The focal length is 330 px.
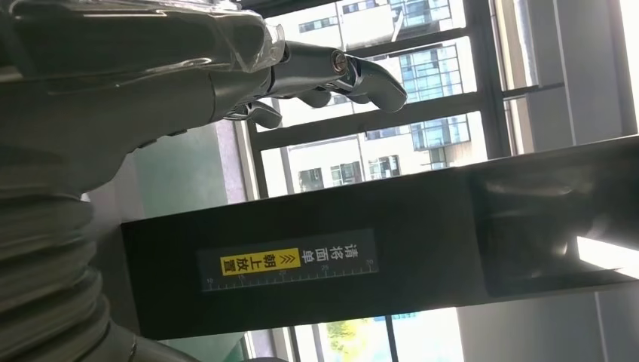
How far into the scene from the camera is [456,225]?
0.293 metres

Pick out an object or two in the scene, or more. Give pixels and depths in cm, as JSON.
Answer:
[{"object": "labelled black post", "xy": [301, 264], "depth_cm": 32.5}]

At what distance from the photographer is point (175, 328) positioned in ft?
1.195

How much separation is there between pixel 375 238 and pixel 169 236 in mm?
226

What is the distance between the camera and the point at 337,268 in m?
0.318

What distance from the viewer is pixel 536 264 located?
281 millimetres

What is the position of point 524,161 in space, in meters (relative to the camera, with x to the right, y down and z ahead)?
(0.175, -0.019, 0.277)

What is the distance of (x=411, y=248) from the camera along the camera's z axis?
0.992ft

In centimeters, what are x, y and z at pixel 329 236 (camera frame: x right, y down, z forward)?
(0.8, 5.1, 31.8)

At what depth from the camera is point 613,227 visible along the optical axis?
0.268 meters

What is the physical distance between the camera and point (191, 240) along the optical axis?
35.3 centimetres

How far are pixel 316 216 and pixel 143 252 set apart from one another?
20.9 cm

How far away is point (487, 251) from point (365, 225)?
11.1 centimetres

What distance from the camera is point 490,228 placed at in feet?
0.941

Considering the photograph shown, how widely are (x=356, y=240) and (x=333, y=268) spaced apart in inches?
1.45
